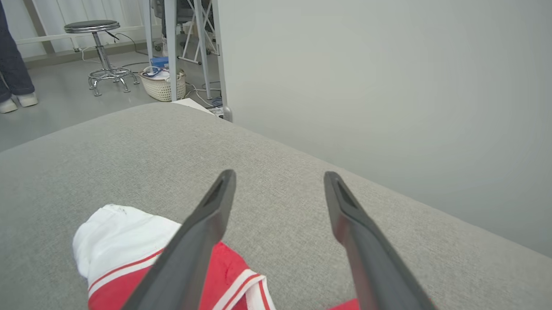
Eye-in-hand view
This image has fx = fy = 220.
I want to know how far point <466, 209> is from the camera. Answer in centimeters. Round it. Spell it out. forty-nine centimetres
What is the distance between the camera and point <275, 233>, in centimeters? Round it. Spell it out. twenty-five centimetres
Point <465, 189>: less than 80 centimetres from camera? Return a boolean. true
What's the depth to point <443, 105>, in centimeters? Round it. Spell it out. forty-three centimetres
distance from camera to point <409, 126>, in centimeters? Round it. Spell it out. forty-eight centimetres
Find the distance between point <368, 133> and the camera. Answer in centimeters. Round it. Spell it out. fifty-four centimetres
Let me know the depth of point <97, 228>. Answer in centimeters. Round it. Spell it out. twenty-three centimetres
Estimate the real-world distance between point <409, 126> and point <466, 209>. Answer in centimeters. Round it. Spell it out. twenty-three centimetres
